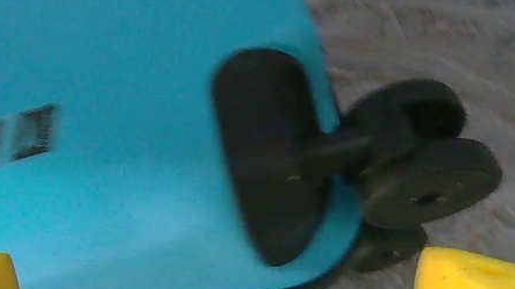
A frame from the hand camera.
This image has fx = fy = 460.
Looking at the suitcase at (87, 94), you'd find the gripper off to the right in this shot.
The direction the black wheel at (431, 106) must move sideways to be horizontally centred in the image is left.
